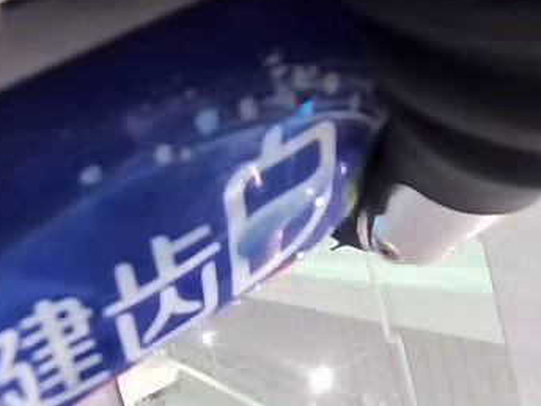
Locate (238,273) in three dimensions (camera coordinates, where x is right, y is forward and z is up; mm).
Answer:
(-6, 79, -12)

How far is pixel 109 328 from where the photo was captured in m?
0.068

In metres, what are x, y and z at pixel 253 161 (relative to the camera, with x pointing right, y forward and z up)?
(-0.003, 0.072, 0.006)

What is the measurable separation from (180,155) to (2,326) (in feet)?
0.103

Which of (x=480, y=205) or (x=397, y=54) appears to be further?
(x=480, y=205)

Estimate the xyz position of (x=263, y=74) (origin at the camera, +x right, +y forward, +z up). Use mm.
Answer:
(-1, 66, 18)

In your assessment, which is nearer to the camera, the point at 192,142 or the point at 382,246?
the point at 192,142

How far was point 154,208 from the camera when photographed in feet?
0.206

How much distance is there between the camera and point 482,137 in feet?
0.236

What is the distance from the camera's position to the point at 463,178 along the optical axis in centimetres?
8.1

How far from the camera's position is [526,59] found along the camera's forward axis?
0.193ft

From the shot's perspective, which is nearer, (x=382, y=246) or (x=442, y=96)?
(x=442, y=96)

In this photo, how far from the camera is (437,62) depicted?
64 mm

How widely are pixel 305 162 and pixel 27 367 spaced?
5.1 centimetres

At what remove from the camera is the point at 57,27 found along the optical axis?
59 mm

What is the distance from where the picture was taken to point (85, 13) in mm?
60

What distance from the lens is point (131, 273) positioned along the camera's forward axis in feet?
0.216

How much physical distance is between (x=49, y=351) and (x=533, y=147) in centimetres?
7.4

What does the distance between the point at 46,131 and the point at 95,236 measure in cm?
1.5

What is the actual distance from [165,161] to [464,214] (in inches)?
2.30

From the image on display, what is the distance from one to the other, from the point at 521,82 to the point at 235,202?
42mm
